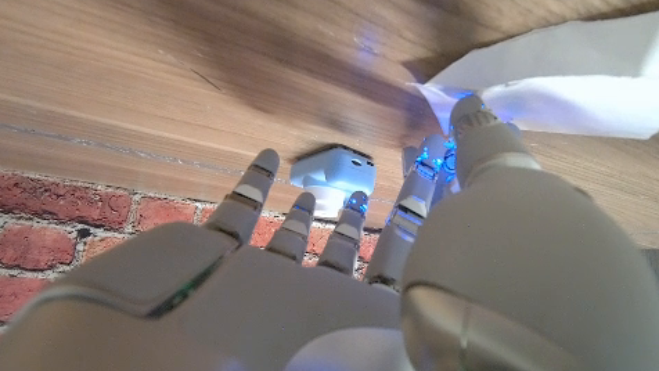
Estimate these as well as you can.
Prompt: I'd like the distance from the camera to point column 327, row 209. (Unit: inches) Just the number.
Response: 11.0

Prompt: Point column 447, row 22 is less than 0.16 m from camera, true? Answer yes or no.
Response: Yes.

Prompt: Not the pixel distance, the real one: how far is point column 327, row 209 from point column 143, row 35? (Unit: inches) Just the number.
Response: 6.8

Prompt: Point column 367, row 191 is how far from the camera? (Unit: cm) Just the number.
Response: 26.8

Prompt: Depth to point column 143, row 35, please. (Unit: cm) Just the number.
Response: 15.4

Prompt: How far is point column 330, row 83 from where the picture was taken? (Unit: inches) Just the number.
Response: 6.7

